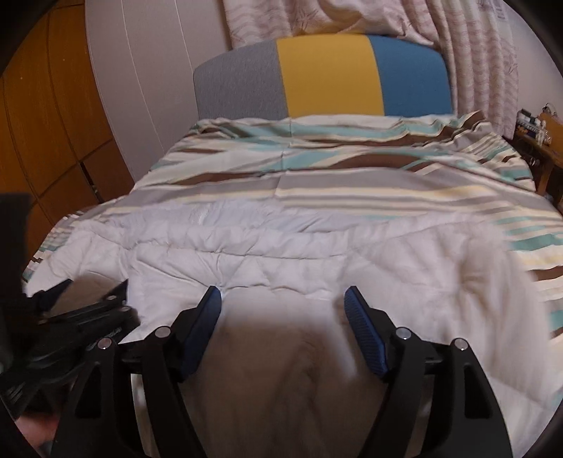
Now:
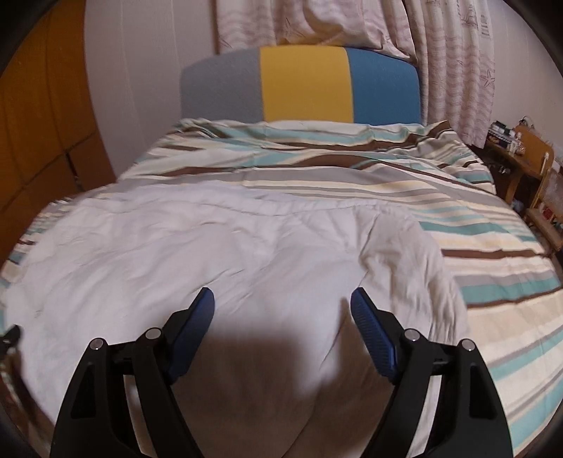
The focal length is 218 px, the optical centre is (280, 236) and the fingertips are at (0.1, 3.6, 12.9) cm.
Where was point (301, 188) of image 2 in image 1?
[348, 198]
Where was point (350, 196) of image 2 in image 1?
[410, 208]
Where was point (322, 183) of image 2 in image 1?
[372, 191]
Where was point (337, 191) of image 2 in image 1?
[392, 200]
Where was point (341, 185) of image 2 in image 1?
[394, 192]
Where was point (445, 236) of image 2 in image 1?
[518, 255]
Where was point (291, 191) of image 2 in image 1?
[338, 203]
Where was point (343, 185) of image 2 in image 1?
[397, 192]
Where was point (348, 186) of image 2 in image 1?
[403, 193]
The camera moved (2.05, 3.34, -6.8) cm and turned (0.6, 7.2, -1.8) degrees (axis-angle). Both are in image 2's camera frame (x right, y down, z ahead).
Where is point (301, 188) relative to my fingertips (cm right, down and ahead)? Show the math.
In image 1: (348, 198)
Lens distortion: too large to triangulate
Depth ≈ 34.5 cm
Right of the camera ≈ 3.3 cm
Down from the camera ≈ -7.8 cm
From the fingertips = (right, down, depth) − fingertips = (3.3, -7.8, 34.5) − (0.1, 3.6, 12.9) = (3.2, -11.4, 21.6) cm
Is that point where the fingertips would close? no
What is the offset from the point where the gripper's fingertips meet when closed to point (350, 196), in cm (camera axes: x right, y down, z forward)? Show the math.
In image 1: (410, 208)
Lens distortion: too large to triangulate
Depth ≈ 32.5 cm
Right of the camera ≈ 10.9 cm
Down from the camera ≈ -6.3 cm
From the fingertips = (right, down, depth) − fingertips = (10.9, -6.3, 32.5) − (0.1, 3.6, 12.9) = (10.8, -9.9, 19.6) cm
Is that point where the fingertips would close? no
